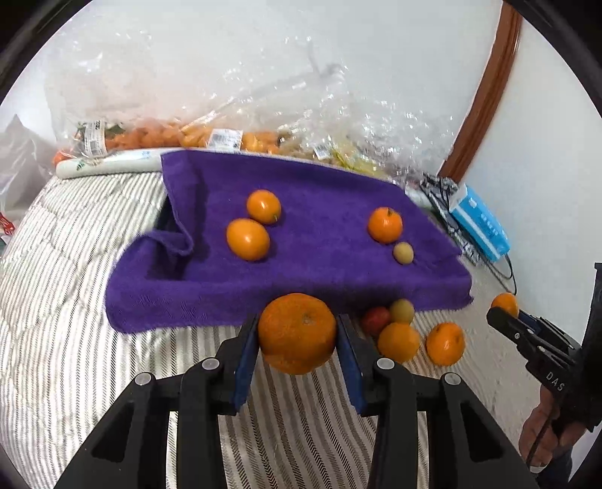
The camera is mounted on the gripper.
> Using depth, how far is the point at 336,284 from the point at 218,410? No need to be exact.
5 inches
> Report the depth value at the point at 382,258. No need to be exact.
10 inches
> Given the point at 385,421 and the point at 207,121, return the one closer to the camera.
The point at 385,421
